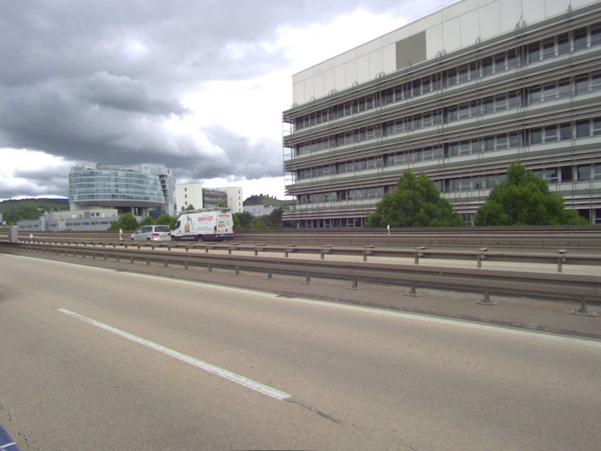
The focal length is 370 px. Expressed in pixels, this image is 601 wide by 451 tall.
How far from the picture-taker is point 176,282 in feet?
34.0

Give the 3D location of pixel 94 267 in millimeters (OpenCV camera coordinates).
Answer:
(-8481, 1687, 14891)

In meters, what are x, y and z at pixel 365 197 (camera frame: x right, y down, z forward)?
(9.55, -4.01, 56.10)

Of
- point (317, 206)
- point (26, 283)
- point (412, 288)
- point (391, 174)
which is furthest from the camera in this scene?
point (317, 206)

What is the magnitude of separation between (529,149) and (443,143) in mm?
9476

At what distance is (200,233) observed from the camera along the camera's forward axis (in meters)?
30.0

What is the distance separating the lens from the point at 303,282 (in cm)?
927

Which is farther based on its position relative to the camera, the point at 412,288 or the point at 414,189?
the point at 414,189

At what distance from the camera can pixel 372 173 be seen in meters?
53.7

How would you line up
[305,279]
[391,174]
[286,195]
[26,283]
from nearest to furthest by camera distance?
[305,279] < [26,283] < [391,174] < [286,195]

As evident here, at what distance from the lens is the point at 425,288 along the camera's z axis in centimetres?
784

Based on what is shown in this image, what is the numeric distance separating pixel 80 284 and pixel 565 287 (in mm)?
11068

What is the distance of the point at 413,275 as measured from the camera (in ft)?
23.9

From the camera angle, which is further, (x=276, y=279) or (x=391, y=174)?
(x=391, y=174)

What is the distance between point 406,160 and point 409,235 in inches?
1171

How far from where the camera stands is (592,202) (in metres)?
38.3

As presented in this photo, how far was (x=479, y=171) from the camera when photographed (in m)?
44.1

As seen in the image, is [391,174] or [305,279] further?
[391,174]

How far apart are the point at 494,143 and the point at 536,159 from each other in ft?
16.7

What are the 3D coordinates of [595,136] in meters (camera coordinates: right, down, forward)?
(28.31, -8.27, 38.05)

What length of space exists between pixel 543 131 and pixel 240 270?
136 feet

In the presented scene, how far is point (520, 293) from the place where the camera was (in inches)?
271

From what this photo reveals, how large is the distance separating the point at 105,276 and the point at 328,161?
49.6 m
